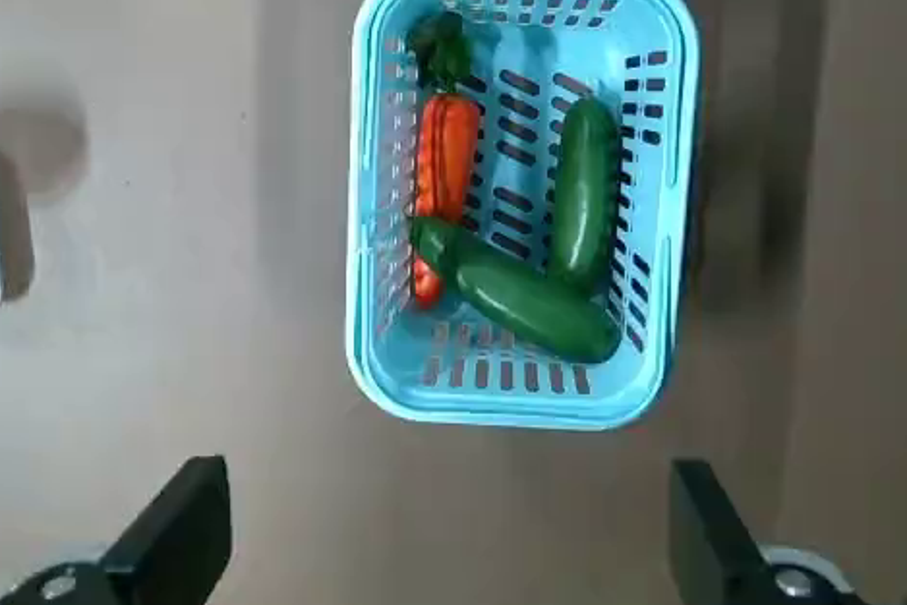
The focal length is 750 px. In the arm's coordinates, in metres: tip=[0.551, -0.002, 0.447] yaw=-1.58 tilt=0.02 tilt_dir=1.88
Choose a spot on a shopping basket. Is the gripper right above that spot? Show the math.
Shopping basket: at (521, 387)
Going straight down, the gripper lands at: (497, 205)
Error right in the picture: about 0.017 m
Error up in the picture: about -0.102 m
Picture right, in the arm's axes = (cos(yaw), sin(yaw)) = (cos(-1.58), sin(-1.58)) = (-0.009, -1.000)
Picture up, in the arm's axes = (-sin(yaw), cos(yaw)) = (1.000, -0.009)
Move = error right * picture right + error up * picture up = 0.017 * (-0.009, -1.000) + (-0.102) * (1.000, -0.009) = (-0.102, -0.016) m
New position = tip + move = (0.551, -0.002) + (-0.102, -0.016) = (0.449, -0.018) m
Distance to move = sqrt((-0.102)^2 + (-0.016)^2) = 0.103 m
Lined up (within 0.02 m)? 0.103 >= 0.02, so no
